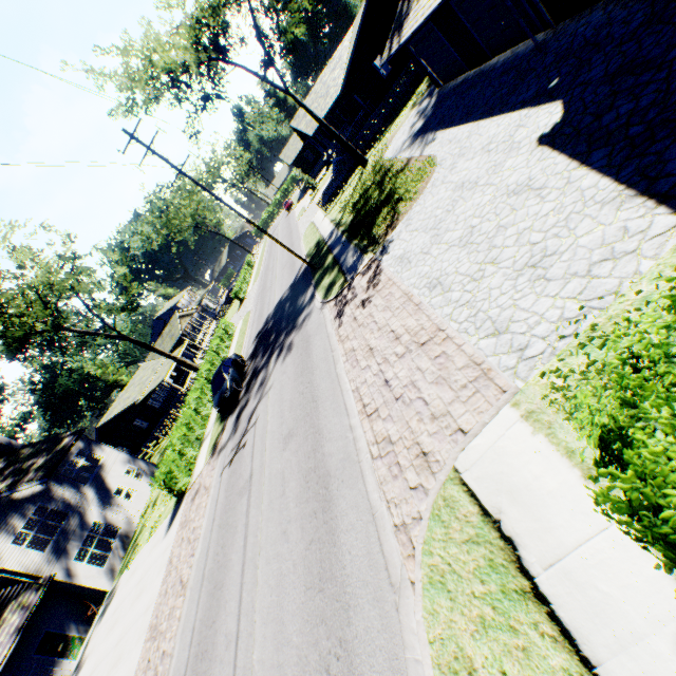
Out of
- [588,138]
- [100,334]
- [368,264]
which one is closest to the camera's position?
[588,138]

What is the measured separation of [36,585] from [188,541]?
13483 mm

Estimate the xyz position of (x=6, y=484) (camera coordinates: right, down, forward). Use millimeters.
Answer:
(-23314, 10300, 23797)

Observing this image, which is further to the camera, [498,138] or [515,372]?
[498,138]

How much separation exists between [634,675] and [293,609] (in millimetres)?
6076

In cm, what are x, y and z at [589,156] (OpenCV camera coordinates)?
(528, -380, 708)

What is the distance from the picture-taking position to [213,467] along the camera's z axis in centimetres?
1698

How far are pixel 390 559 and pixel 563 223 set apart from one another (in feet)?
23.3

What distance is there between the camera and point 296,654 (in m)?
6.42

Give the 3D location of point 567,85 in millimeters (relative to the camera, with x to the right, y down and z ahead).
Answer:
(6266, -6900, 9219)

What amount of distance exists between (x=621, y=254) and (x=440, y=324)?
3594mm

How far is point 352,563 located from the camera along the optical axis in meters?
6.47

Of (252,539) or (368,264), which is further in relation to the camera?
(368,264)

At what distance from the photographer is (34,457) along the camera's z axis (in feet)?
84.9

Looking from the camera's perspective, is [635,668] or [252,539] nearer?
[635,668]

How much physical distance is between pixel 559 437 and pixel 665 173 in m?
4.72

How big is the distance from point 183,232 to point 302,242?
4741cm

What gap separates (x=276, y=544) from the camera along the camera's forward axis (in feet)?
29.2

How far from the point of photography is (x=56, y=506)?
22.9m

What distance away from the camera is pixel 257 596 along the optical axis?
8398 mm

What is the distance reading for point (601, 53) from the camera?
8.71m

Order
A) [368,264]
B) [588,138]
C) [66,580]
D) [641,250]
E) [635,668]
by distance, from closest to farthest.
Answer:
[635,668], [641,250], [588,138], [368,264], [66,580]

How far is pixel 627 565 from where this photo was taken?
135 inches
